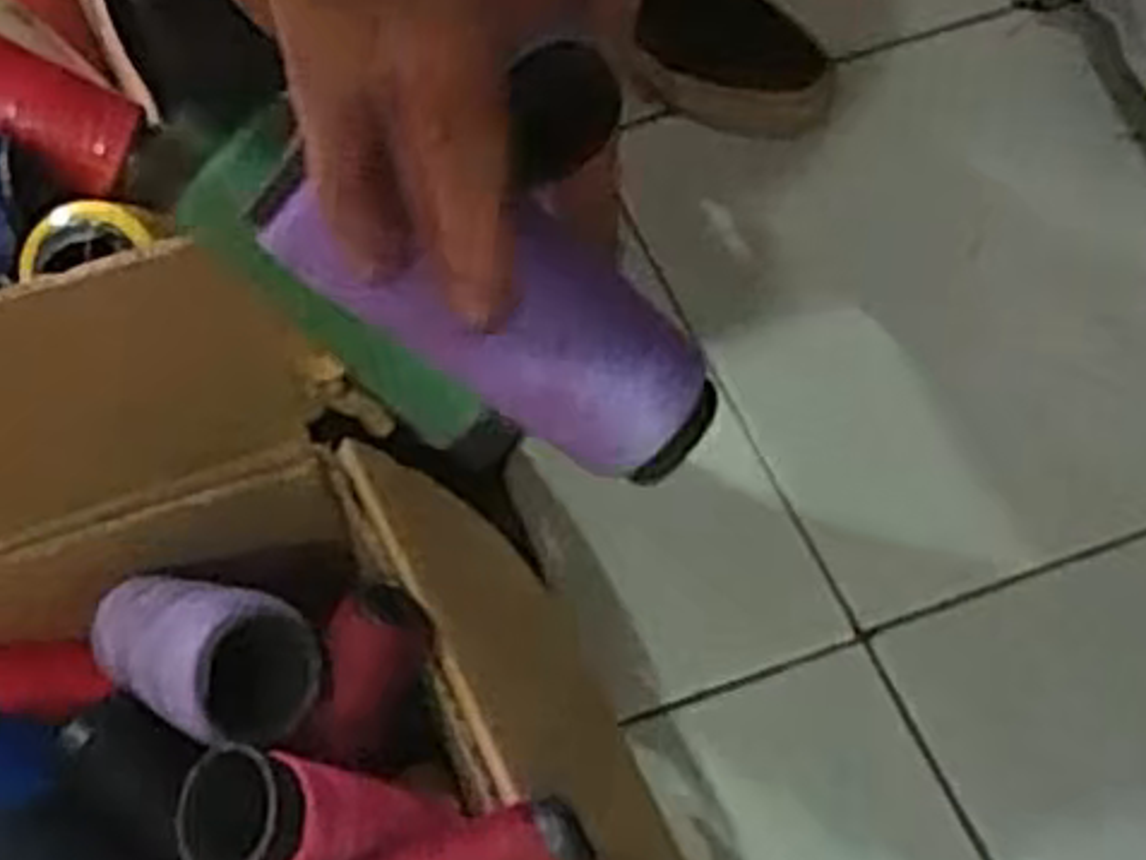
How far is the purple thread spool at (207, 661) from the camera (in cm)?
54.9
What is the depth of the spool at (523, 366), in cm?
35.6
